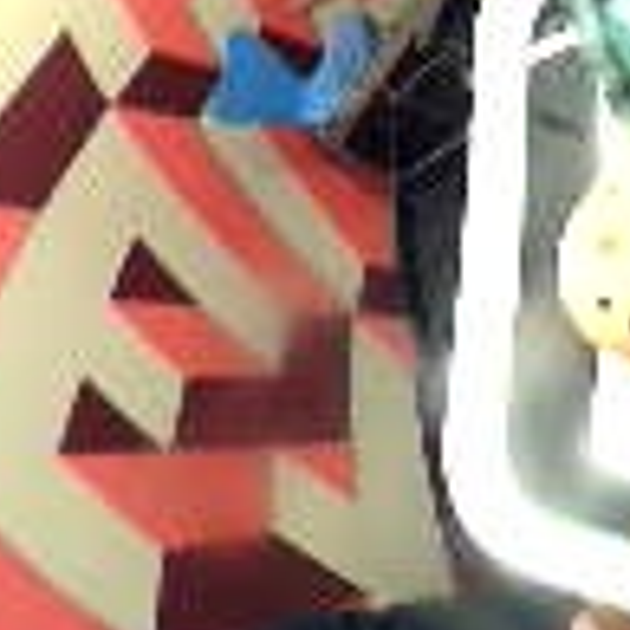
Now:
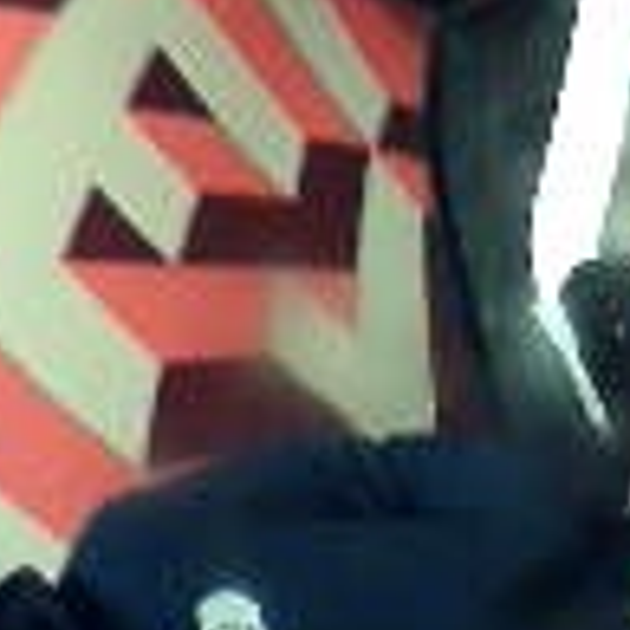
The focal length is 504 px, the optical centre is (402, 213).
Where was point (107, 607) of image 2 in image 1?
out of view
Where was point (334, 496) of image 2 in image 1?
out of view
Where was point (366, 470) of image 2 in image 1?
out of view
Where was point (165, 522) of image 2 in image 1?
out of view
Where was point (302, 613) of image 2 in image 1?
out of view
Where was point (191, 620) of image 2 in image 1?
out of view
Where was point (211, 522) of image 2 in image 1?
out of view
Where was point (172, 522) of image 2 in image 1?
out of view
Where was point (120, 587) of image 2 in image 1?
out of view
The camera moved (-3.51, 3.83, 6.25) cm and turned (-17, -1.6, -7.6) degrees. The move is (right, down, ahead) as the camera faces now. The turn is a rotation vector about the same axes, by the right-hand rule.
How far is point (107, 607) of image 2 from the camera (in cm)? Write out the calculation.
Match in image 1: out of view, so can't triangulate
Depth ≈ 28.3 cm
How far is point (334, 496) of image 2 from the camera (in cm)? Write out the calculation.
Match in image 1: out of view, so can't triangulate
Depth ≈ 42.2 cm
